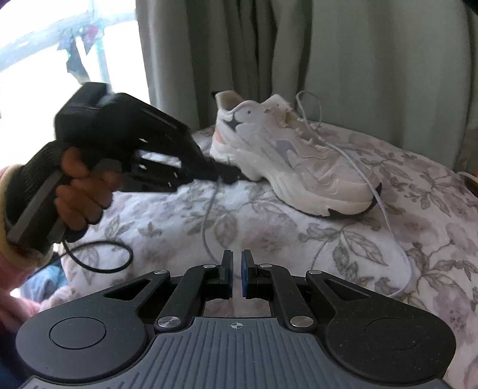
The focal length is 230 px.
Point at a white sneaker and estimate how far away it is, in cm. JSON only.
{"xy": [298, 161], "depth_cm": 22.5}
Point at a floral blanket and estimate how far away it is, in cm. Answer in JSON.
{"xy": [328, 245], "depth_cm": 20.2}
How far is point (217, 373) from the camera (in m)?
0.039
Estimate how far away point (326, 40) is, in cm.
33.3
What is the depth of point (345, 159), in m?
0.218
